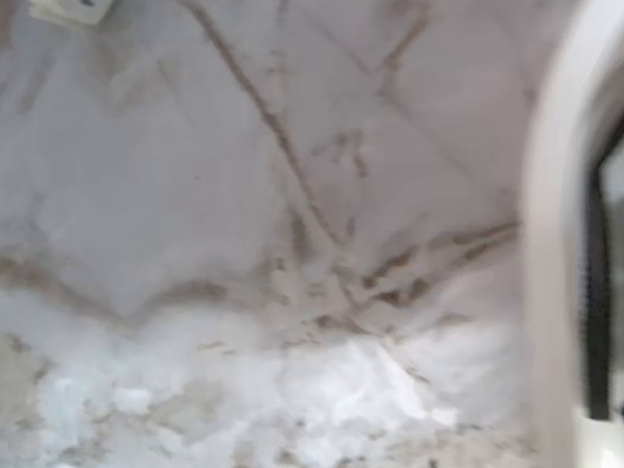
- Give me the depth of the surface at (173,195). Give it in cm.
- ~16.4 centimeters
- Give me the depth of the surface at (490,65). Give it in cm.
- ~13.4 centimeters
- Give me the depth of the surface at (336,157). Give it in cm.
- ~14.9 centimeters
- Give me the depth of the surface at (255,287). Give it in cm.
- ~16.0 centimeters
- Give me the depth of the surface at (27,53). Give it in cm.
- ~17.0 centimeters
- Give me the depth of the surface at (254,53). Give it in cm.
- ~15.2 centimeters
